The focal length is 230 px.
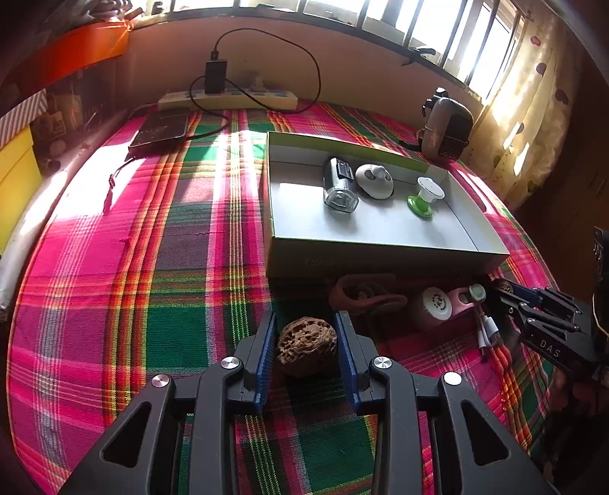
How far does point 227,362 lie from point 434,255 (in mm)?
147

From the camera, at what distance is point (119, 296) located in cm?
11.4

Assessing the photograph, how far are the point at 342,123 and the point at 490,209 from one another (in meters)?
0.321

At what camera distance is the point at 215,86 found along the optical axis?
12.41 inches

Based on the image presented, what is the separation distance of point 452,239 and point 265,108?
36.4cm

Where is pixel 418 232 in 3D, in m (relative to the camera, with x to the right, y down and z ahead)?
(0.113, -0.026, 0.211)

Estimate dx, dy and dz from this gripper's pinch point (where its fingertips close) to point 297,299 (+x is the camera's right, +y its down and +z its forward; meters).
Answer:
(-0.004, -0.010, 0.012)

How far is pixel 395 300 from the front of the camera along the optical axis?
13.7 cm

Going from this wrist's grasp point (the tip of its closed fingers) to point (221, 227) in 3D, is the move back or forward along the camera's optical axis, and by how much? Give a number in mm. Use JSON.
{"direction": "forward", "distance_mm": 35}

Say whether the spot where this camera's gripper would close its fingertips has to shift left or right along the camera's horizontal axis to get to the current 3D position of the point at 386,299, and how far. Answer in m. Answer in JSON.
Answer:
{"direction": "right", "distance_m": 0.050}

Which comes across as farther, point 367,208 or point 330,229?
point 367,208

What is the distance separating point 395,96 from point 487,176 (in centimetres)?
45.8

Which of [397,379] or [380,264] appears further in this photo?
[380,264]

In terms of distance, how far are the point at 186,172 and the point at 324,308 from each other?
181 mm

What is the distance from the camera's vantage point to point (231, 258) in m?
0.150

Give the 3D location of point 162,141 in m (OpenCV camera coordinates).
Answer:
(-0.165, -0.136, 0.212)

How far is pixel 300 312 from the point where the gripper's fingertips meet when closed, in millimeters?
8

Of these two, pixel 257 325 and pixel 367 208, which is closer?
pixel 257 325

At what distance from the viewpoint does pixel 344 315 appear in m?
0.109

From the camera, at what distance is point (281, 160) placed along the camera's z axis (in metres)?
0.231

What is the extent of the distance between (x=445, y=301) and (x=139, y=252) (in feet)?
0.716

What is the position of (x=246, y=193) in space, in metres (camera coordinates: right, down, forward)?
(-0.050, -0.056, 0.194)

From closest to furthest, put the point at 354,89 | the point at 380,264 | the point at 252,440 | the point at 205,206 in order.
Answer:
the point at 252,440 → the point at 380,264 → the point at 205,206 → the point at 354,89

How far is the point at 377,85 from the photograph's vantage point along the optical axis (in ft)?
1.497

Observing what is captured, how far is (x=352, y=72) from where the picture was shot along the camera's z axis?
42.4cm

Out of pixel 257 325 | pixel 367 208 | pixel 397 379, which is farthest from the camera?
pixel 367 208

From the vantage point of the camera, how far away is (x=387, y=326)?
0.468 ft
